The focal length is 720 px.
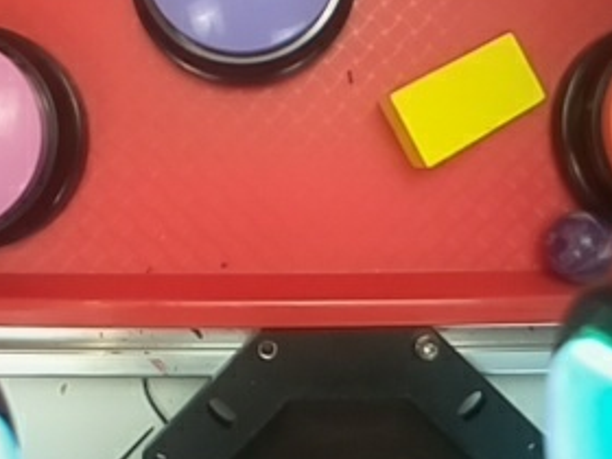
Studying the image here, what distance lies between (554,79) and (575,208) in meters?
0.06

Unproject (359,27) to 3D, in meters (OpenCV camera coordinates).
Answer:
(0.023, -0.087, 0.305)

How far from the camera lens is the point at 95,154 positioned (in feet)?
1.00

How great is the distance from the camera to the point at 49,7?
0.30m

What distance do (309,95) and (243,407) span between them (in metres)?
0.13

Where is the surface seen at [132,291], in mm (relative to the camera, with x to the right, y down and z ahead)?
(-71, 26, 297)

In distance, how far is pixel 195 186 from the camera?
12.06 inches

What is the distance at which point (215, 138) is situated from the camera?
30.6 cm

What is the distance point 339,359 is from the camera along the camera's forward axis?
298 millimetres

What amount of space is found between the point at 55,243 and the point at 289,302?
10.3 cm

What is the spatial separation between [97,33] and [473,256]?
0.19 metres

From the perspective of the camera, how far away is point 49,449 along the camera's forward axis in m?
0.32

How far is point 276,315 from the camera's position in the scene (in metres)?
0.29

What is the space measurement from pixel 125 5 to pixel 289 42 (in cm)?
7.9

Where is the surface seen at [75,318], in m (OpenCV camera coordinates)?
(-0.093, 0.036, 0.293)

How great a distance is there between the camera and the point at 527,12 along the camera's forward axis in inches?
12.08

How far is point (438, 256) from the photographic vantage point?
311 millimetres

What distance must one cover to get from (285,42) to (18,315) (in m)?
0.15
